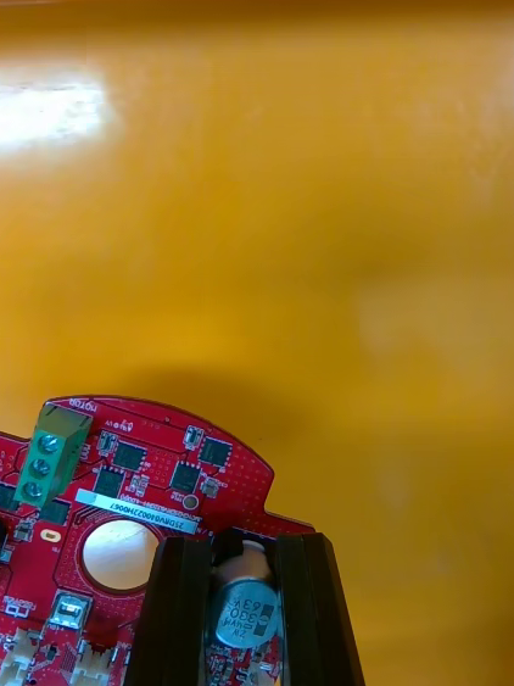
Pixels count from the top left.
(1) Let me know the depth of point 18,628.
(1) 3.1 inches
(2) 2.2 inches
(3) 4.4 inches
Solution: 3
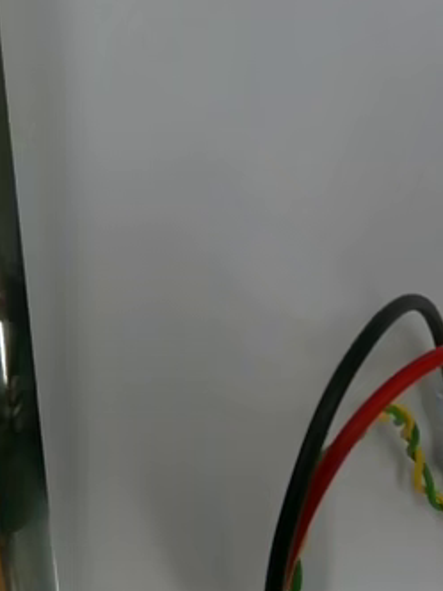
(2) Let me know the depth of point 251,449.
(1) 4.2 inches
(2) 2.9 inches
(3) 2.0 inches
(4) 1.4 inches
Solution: 1
